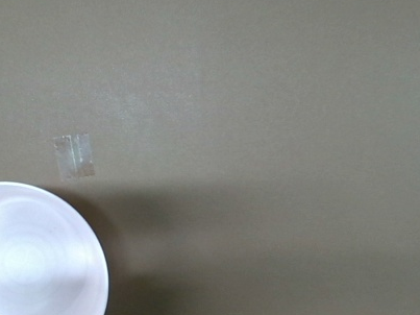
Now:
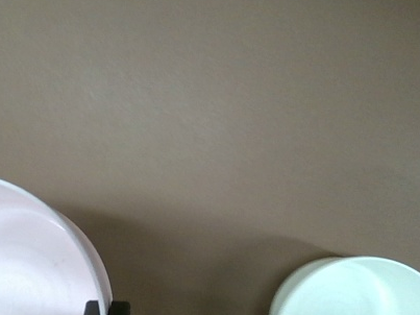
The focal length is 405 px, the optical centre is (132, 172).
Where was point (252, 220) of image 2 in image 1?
out of view
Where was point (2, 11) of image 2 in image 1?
[214, 53]
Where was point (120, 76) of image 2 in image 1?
[360, 79]
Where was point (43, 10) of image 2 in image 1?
[257, 38]
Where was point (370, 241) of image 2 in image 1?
out of view
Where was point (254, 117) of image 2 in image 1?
out of view
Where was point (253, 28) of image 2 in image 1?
out of view
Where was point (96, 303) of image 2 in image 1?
on the gripper
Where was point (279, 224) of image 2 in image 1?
out of view
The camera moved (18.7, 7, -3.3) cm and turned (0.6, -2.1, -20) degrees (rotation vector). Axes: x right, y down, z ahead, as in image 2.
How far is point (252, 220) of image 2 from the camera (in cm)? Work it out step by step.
Same point in image 1: out of view, so can't triangulate
Depth ≈ 30.0 cm
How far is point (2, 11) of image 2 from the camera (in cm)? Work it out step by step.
Same point in image 1: (214, 53)
Lens distortion: small
Without the rotation = (214, 53) rotated by (-0.6, 2.1, 20) degrees = (264, 94)
Parallax in x = 264 − 2 = 262 px
Pixels from centre = 264 − 132 = 132 px
Depth = (focal length × move right − pixels from centre × move ahead) / parallax = (405 × 18.7 − 132 × (-3.3)) / 262 = (7573.5 − (-435.6)) / 262 = 8009.1 / 262 = 30.6 cm
